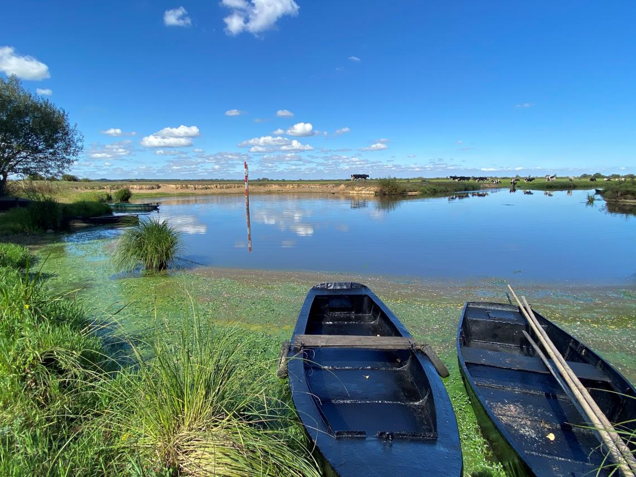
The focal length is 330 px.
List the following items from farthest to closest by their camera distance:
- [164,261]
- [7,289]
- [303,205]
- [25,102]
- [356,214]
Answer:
[303,205]
[356,214]
[25,102]
[164,261]
[7,289]

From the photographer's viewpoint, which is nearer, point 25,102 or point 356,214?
point 25,102

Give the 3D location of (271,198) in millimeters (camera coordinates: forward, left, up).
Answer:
(51625, 7323, 6314)

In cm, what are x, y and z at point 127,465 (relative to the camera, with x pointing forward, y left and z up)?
(205, 119, -141)

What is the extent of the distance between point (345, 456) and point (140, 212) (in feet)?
96.1

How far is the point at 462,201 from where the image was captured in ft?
135

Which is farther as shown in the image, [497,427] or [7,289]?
[7,289]

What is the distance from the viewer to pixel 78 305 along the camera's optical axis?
4703mm

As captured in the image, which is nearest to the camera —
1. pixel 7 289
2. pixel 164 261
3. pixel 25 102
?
pixel 7 289

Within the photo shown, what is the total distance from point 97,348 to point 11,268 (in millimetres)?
4839

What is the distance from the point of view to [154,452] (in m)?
2.14

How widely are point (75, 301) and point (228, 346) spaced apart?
8.66 feet

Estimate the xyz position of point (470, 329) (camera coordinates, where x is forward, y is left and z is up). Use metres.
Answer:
(5.34, -2.48, -1.49)

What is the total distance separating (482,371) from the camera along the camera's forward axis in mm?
4379

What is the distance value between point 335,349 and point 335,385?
0.91m

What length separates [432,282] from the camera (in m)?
9.38

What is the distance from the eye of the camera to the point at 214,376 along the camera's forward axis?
8.51ft

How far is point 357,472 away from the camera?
86.6 inches

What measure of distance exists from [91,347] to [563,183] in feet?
306

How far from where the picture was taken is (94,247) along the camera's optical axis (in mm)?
13273

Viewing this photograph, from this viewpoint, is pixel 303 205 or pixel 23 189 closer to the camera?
pixel 23 189

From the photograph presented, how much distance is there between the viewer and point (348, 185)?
69875 millimetres

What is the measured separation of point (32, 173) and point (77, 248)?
1106 centimetres
